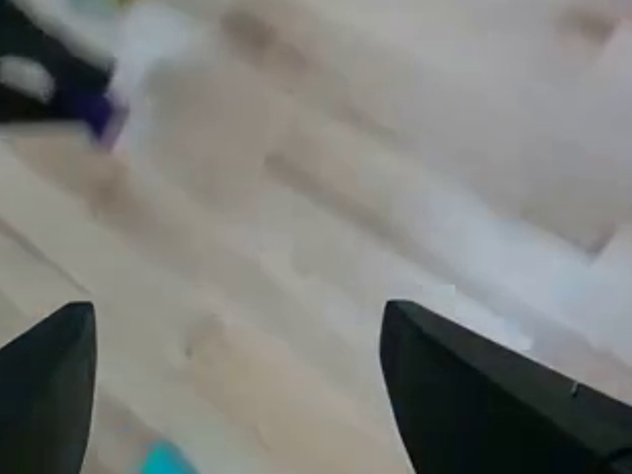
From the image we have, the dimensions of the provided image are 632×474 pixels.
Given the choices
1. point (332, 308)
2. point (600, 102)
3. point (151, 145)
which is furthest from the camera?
point (151, 145)

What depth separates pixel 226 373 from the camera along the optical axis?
1.242 ft

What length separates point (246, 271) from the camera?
36.8cm

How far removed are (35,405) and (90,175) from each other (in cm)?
36.0

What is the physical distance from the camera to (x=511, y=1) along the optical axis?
308mm

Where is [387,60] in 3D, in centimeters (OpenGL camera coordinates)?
(3.3, 8.6, -32.9)

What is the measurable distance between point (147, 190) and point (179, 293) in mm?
66

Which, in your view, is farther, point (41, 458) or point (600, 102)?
point (600, 102)

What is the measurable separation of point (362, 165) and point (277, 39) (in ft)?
0.27

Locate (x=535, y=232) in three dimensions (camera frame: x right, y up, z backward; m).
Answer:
(0.094, 0.002, -0.313)

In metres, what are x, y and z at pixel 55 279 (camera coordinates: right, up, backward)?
(-0.175, -0.029, -0.422)

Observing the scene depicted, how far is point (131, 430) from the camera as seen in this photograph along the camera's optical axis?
1.341ft

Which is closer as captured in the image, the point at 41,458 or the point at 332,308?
the point at 41,458

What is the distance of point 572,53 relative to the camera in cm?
30.1

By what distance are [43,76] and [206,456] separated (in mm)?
238

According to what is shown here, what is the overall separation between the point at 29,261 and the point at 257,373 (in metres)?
0.18

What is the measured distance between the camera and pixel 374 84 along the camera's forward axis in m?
0.33

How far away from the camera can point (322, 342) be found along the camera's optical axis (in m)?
0.35

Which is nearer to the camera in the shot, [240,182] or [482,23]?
[482,23]

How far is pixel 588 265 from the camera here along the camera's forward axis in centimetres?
30.6

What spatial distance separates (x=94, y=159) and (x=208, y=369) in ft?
0.49

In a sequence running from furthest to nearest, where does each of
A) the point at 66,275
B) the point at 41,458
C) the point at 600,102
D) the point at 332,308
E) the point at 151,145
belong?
the point at 66,275
the point at 151,145
the point at 332,308
the point at 600,102
the point at 41,458

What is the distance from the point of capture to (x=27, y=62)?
311 millimetres
